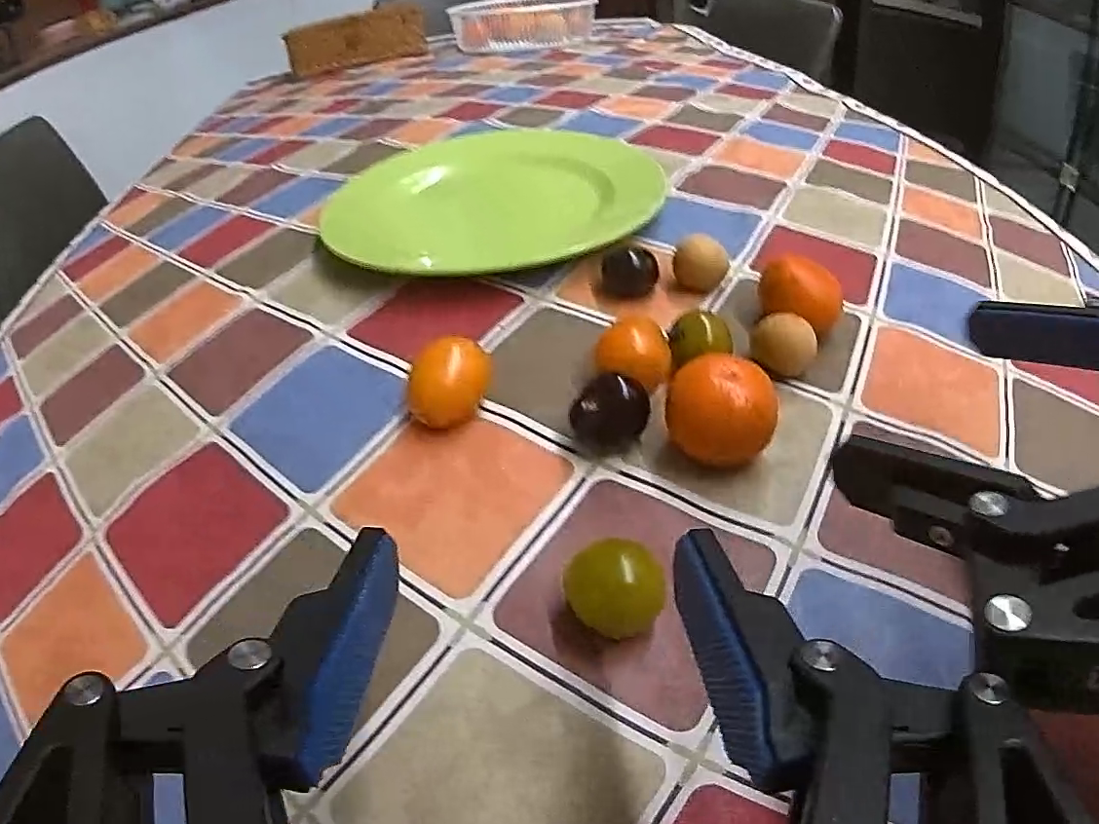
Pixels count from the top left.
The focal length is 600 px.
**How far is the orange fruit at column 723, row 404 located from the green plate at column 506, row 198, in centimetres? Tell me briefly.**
Best guess: 24.6 cm.

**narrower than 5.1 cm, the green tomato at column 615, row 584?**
Yes

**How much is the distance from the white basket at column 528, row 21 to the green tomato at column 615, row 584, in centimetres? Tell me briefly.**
They're about 94.7 cm apart.

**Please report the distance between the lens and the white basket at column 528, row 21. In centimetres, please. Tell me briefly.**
It's about 84.4 cm away.

